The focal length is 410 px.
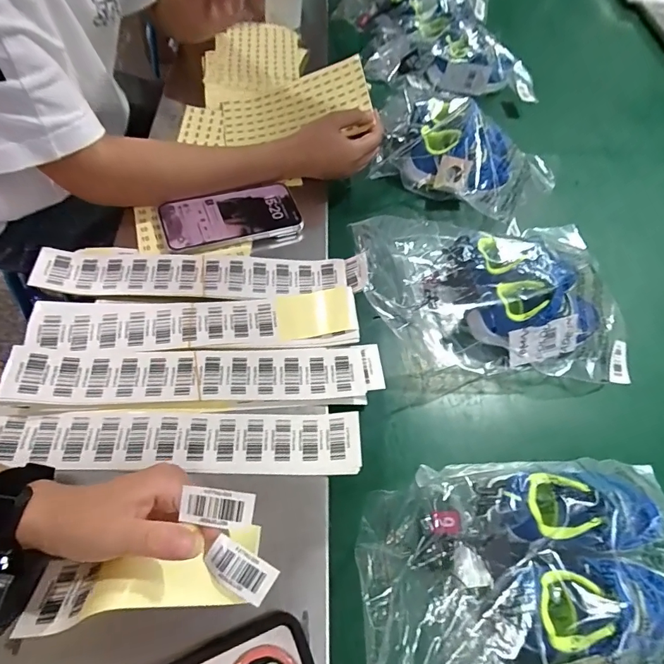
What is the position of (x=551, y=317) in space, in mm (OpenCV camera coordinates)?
(242, -16, 456)

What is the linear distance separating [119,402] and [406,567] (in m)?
0.279

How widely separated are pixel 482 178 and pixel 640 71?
69.8cm

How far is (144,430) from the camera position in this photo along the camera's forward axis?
1.209 feet

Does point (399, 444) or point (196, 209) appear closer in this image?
point (399, 444)

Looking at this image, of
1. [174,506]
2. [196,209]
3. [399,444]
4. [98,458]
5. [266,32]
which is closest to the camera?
[174,506]

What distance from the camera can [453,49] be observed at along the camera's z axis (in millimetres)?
706

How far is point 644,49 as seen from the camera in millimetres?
942

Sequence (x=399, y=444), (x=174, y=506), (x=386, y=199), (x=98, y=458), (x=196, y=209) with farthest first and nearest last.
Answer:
(x=386, y=199) > (x=196, y=209) > (x=399, y=444) > (x=98, y=458) > (x=174, y=506)

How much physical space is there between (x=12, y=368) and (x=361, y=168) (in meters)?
0.437

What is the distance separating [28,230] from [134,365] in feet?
1.613

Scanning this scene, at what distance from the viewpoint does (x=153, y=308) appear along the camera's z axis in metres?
0.429

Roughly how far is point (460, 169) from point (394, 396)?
0.333 meters

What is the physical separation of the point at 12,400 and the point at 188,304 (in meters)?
0.170

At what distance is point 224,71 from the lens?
0.647 metres

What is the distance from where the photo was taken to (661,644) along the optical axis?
33.1 cm

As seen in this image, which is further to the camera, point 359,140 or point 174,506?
point 359,140

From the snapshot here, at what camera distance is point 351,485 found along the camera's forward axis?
15.44 inches

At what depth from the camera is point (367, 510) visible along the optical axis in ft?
1.158

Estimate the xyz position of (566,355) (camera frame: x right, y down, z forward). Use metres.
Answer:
(0.269, 0.027, 0.477)

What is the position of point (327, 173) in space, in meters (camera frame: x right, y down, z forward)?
(-0.005, -0.207, 0.542)

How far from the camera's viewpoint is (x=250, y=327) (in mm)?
431

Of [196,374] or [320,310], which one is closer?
[196,374]
